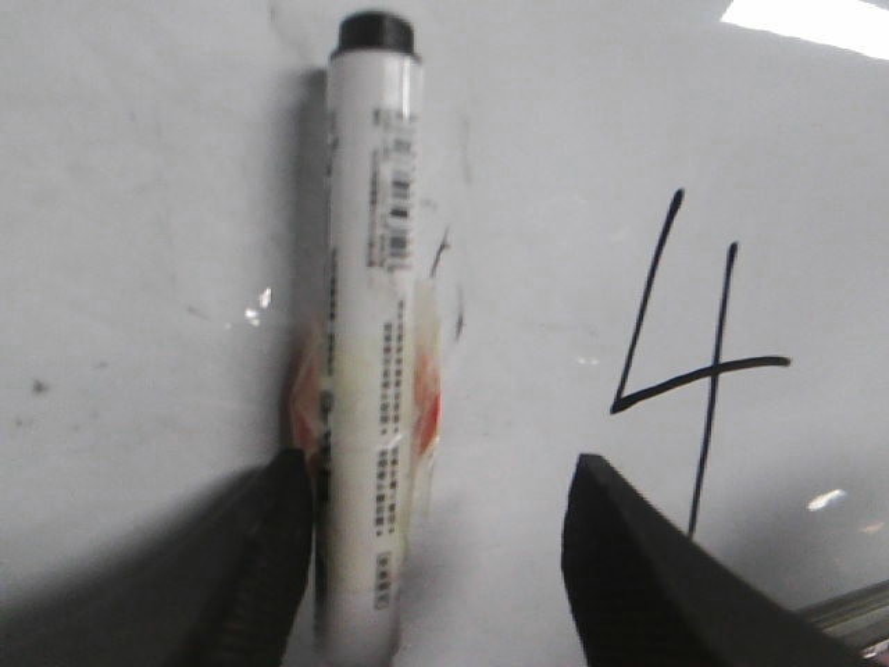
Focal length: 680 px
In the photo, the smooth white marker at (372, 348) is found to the left of the gripper.
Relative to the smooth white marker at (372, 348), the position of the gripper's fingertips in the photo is lower.
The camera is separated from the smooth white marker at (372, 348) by 10.4cm.
